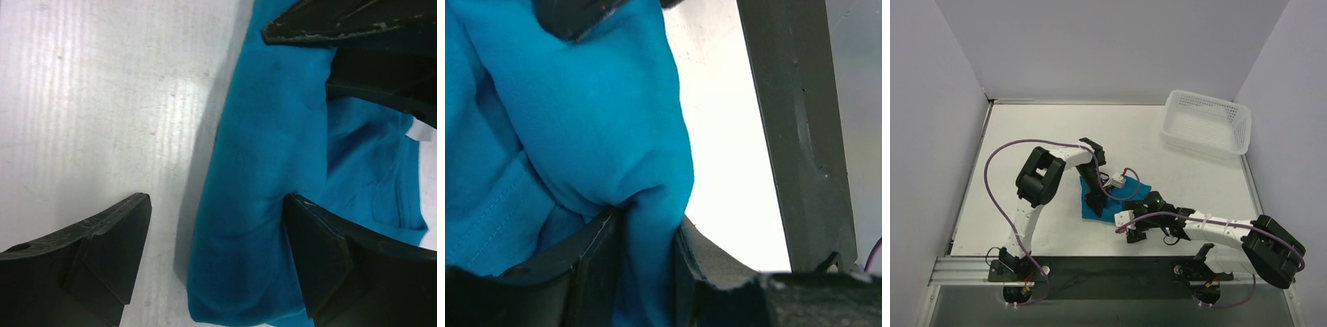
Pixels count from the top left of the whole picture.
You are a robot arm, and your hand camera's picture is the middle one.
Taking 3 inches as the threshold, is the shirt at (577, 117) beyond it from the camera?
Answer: Yes
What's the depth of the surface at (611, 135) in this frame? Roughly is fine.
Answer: About 4 inches
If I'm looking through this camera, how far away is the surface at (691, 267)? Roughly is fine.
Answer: About 3 inches
